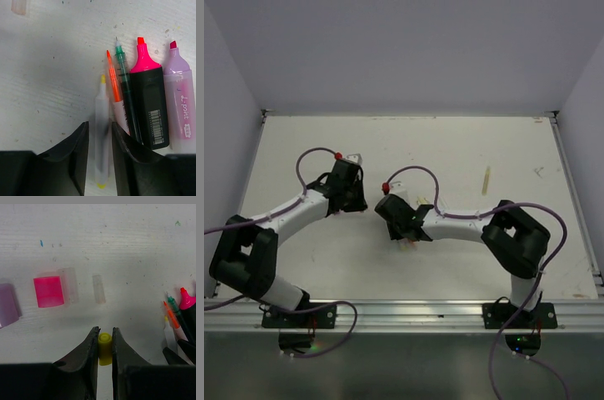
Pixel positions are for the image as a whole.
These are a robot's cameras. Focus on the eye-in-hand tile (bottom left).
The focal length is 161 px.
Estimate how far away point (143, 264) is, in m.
0.196
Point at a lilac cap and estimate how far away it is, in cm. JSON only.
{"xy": [1, 305], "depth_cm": 15.1}
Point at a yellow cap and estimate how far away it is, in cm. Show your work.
Location: (104, 347)
Endpoints: (105, 332), (105, 365)
Span in pixels = 365 - 332 = 33 px
Actual span: about 2.7 cm
Depth = focal length * actual span / span in pixels = 161 * 2.7 / 33 = 13.2 cm
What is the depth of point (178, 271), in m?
0.211
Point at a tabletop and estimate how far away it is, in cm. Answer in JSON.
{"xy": [128, 239], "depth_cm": 18.4}
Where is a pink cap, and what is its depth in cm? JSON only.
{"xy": [48, 291], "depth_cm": 16.5}
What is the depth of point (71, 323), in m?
0.191
